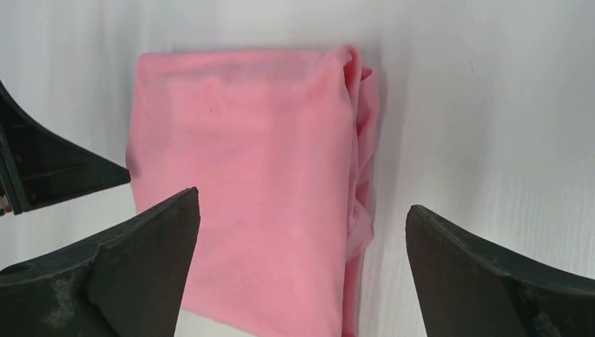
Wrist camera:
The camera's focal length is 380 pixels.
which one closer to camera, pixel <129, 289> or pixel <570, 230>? Looking at pixel <129, 289> and pixel <570, 230>, what sits nearer the lens is pixel <129, 289>.
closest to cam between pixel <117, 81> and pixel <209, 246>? Weighing pixel <117, 81> against pixel <209, 246> for camera distance, the nearer is pixel <209, 246>.
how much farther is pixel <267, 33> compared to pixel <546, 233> The camera's distance to pixel <267, 33> is greater than its distance to pixel <546, 233> by 0.100 metres.
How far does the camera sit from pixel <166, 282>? In camera coordinates, pixel <166, 282> has a depth of 0.118 metres.
